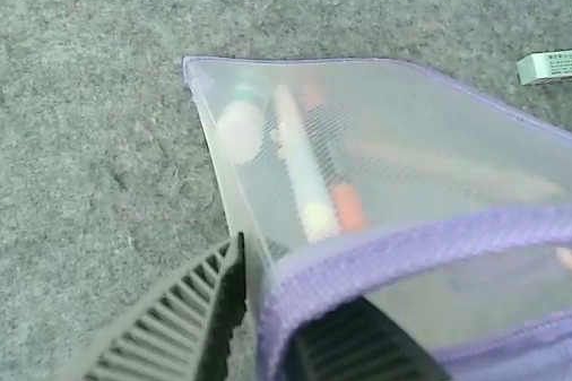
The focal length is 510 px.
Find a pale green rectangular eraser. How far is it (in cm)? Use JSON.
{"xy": [569, 65], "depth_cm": 30.9}
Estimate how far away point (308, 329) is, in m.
0.10
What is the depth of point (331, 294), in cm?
9.7
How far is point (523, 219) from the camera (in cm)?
9.8
